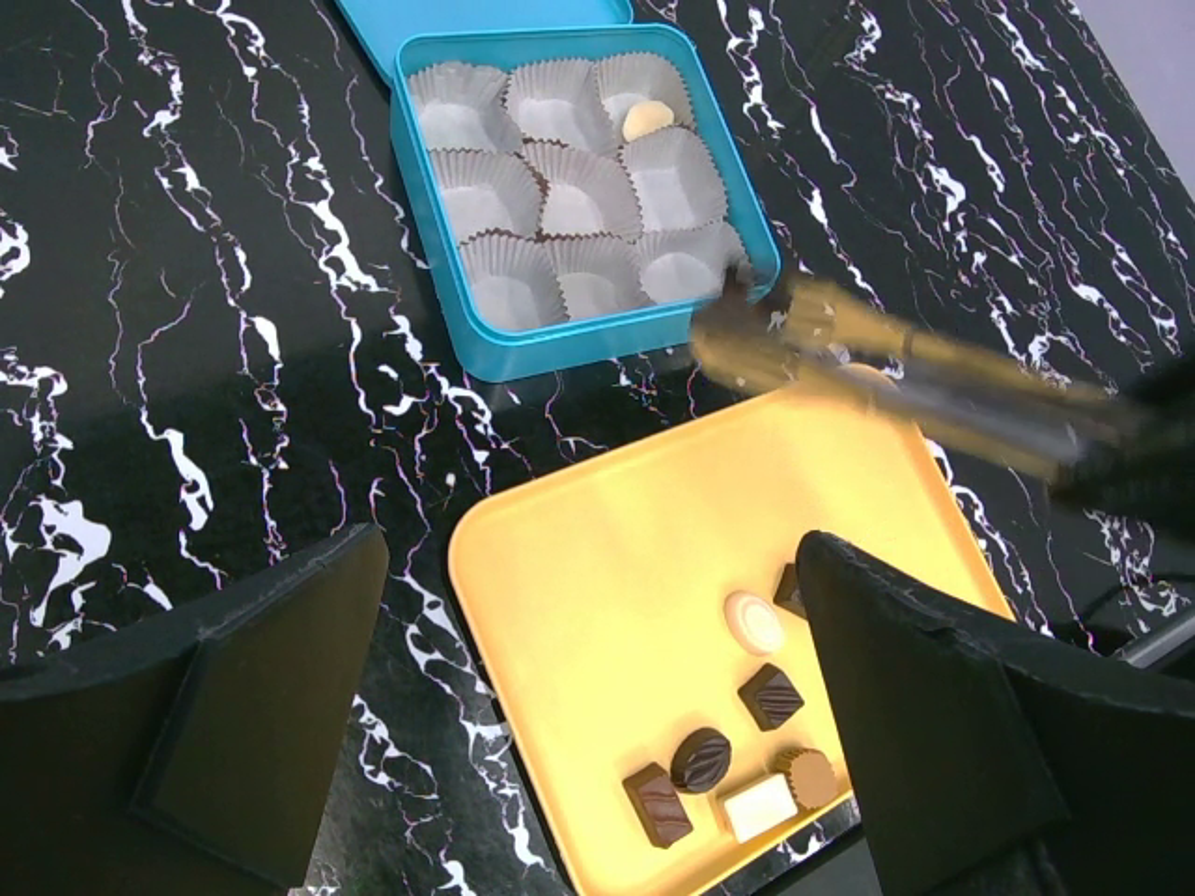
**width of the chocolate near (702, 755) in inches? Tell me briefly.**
Edge to edge, the chocolate near (702, 755) spans 1.0 inches.

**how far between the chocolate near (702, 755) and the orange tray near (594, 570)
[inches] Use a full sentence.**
Measured point to point, the chocolate near (702, 755) and the orange tray near (594, 570) are 4.3 inches apart.

